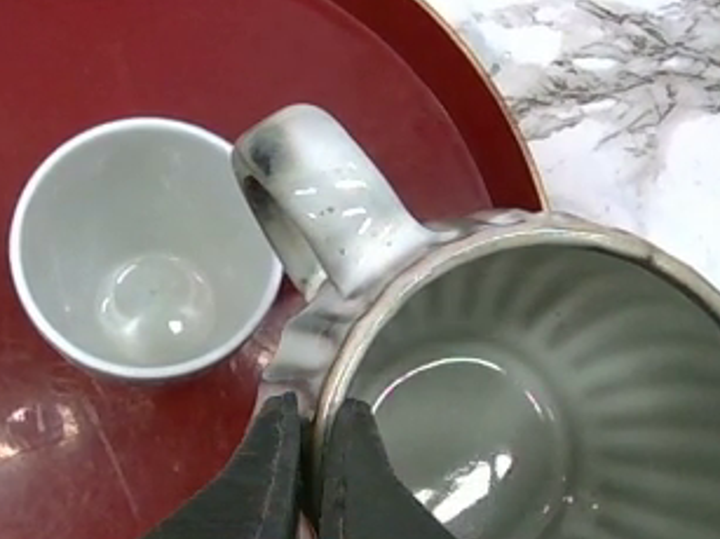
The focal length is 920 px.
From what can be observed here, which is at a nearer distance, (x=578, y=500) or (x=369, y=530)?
(x=369, y=530)

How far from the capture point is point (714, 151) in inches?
14.89

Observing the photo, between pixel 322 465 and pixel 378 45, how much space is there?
25.9cm

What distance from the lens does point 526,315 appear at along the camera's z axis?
0.178 metres

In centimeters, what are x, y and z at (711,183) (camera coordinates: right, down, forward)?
(14.3, -3.5, 37.4)

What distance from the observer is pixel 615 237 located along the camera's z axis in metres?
0.149

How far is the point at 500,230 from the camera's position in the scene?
0.150 meters

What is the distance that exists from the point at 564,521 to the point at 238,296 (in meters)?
0.131

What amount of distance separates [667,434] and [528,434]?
0.029 metres

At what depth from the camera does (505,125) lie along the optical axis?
33.5cm

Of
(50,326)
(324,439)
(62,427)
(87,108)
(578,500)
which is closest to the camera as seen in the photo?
(324,439)

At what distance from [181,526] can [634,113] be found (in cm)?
32.5

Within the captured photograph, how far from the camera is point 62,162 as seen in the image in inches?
9.40

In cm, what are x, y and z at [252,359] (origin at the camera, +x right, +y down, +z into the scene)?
(-3.8, 3.2, 32.2)

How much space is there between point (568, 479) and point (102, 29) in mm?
244

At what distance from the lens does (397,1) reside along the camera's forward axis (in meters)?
0.344

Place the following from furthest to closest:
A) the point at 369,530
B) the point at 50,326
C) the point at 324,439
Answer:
the point at 50,326 > the point at 324,439 > the point at 369,530

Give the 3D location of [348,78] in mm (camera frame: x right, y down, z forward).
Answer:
(-4, -73, 354)

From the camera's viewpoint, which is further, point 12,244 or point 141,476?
point 141,476

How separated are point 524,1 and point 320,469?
0.967 ft

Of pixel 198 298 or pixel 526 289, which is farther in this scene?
pixel 198 298

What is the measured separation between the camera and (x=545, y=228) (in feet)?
0.487

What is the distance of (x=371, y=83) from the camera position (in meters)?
0.355
